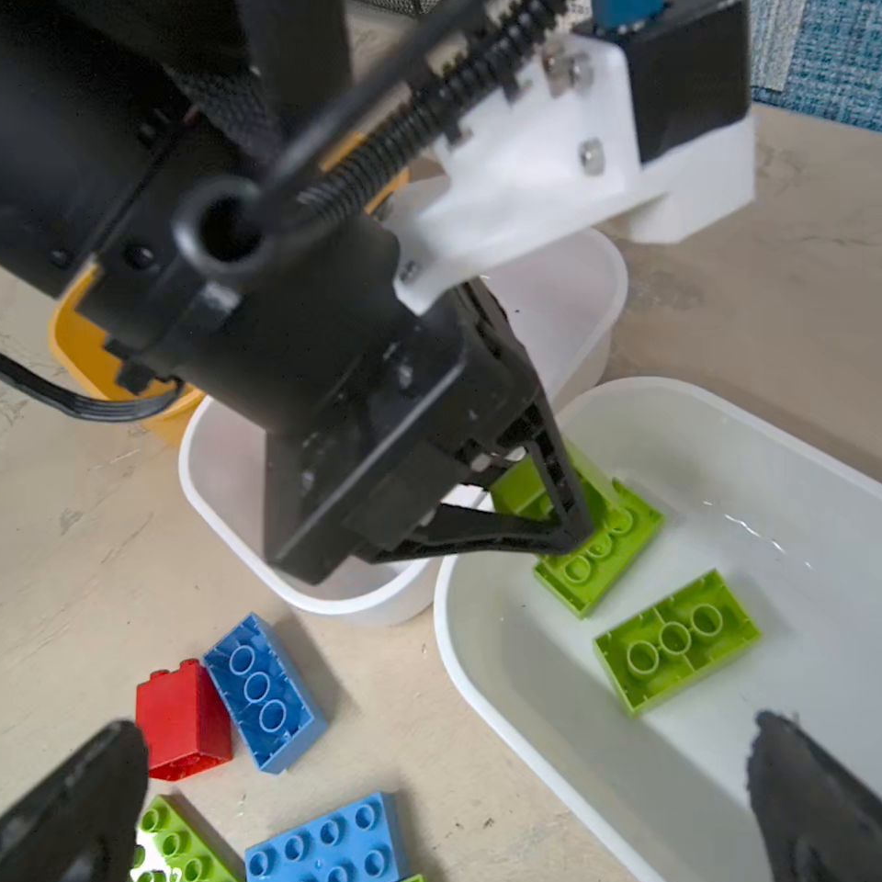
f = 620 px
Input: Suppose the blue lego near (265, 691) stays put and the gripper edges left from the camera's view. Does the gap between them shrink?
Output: yes
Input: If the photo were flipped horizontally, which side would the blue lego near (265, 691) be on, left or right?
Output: right
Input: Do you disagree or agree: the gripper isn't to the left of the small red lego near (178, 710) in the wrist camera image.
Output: agree
